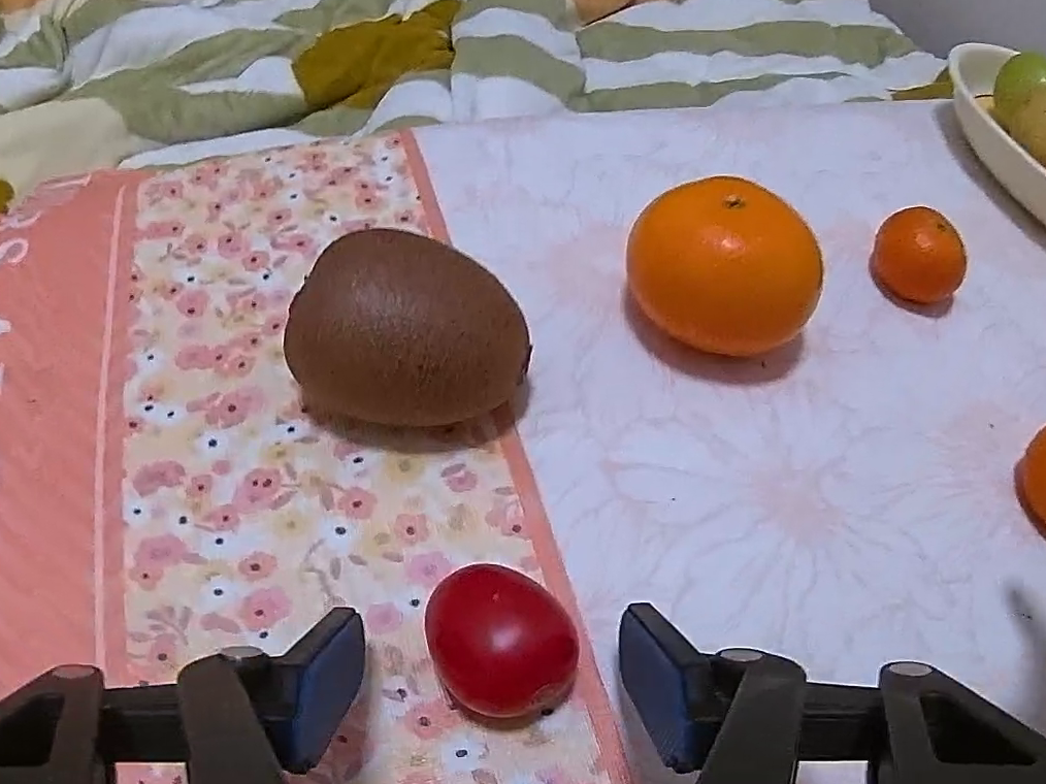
Input: What's the minimum gripper opening that fits around the tomato, in cm? Roughly is fine.
Output: 3cm
Input: How far into the scene is the tomato, counting from the camera, in cm? Roughly is fine.
Output: 15cm
